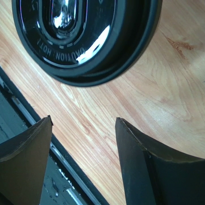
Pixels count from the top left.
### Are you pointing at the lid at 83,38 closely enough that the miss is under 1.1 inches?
No.

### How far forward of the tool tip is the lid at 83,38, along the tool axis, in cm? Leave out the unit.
1.2

